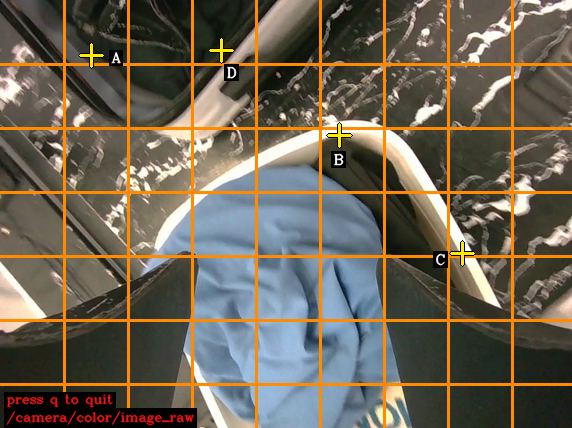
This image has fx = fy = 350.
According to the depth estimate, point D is 29.0 cm from the camera.
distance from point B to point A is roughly 27.9 cm
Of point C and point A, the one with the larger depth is point A.
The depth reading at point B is 30.9 cm.
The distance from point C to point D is 26.0 cm.
